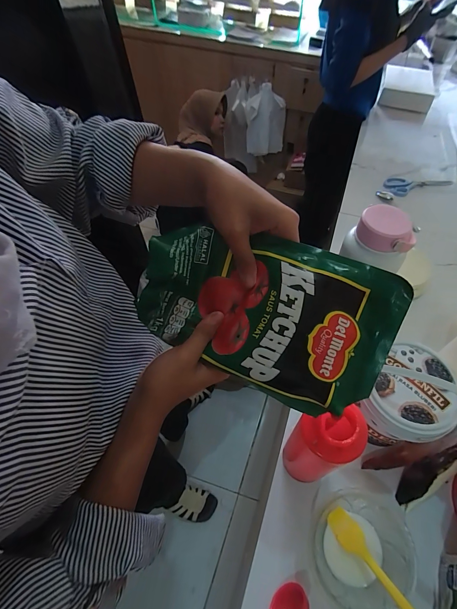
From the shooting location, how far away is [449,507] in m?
0.370

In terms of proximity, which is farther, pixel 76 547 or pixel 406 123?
pixel 406 123

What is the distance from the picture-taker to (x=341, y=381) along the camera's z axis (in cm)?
25.3

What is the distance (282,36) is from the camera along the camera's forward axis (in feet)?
4.914

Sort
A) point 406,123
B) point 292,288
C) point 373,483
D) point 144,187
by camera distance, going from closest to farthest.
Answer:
point 292,288 < point 144,187 < point 373,483 < point 406,123

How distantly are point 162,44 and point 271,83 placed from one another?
2.038 ft

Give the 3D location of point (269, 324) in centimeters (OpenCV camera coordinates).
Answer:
(4.1, 2.0, 26.6)

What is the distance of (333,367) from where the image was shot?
0.813ft

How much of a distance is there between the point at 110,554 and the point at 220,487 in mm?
932

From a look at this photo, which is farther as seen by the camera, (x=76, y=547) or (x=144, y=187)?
(x=144, y=187)

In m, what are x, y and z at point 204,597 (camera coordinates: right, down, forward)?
(-0.059, 0.930, 0.940)

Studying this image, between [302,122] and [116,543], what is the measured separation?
1.850 meters

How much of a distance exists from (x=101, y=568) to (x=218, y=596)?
94.9cm

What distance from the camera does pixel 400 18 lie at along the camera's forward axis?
905 mm

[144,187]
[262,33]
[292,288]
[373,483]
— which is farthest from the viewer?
[262,33]

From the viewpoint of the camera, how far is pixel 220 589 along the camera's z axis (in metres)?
0.941

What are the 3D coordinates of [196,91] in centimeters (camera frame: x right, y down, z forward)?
(-14.8, -121.3, 178.7)

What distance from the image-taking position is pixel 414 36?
83.9cm

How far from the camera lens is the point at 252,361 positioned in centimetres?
26.9

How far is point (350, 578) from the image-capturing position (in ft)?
1.097

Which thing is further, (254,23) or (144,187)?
(254,23)

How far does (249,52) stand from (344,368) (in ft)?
5.951

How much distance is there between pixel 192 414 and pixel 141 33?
197.4cm
